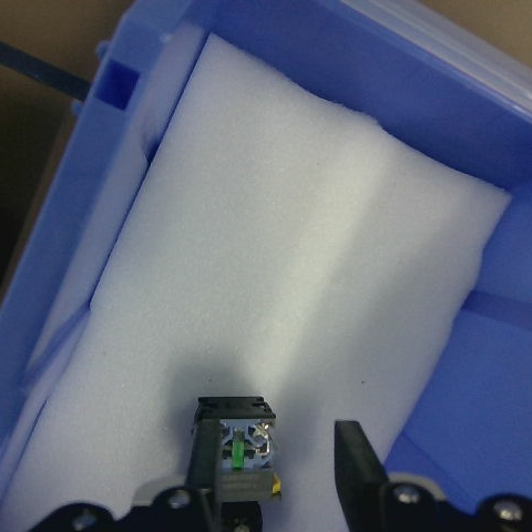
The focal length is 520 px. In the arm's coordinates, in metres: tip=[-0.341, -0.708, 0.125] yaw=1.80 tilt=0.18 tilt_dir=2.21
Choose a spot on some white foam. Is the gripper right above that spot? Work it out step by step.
White foam: pixel (295, 259)
Where the gripper would land: (233, 376)
Error right in the picture ≈ 0.032 m
Error up in the picture ≈ 0.057 m
Picture right, in the arm's axes = (cos(yaw), sin(yaw)) = (cos(1.80), sin(1.80)) = (-0.227, 0.974)
Picture up, in the arm's axes = (-sin(yaw), cos(yaw)) = (-0.974, -0.227)
Move = error right × picture right + error up × picture up = 0.032 × (-0.227, 0.974) + 0.057 × (-0.974, -0.227) = (-0.063, 0.018) m
New position = tip + move = (-0.341, -0.708) + (-0.063, 0.018) = (-0.404, -0.690) m
Length of the move = √((-0.063)² + 0.018²) = 0.066 m
Lined up (within 0.02 m)? 0.066 ≥ 0.02, so no
